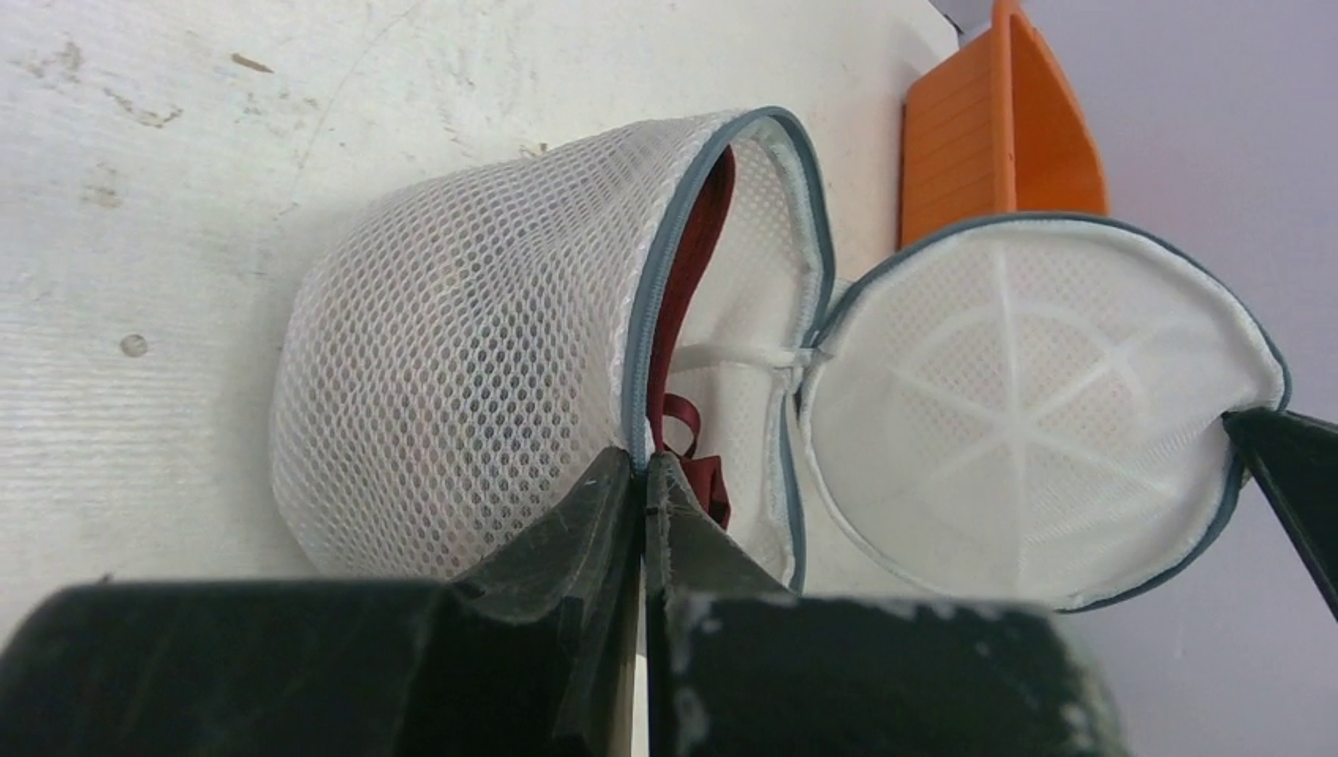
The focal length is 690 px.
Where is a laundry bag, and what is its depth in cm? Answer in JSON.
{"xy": [568, 303], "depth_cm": 15.4}
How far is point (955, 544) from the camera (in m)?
0.264
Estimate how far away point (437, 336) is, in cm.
16.8
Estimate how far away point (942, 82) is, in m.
0.579
